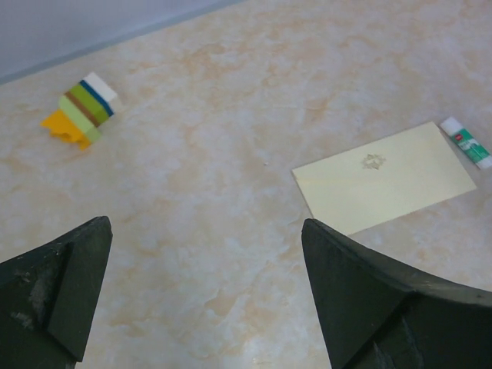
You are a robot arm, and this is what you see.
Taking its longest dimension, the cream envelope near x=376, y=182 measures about 9 inches.
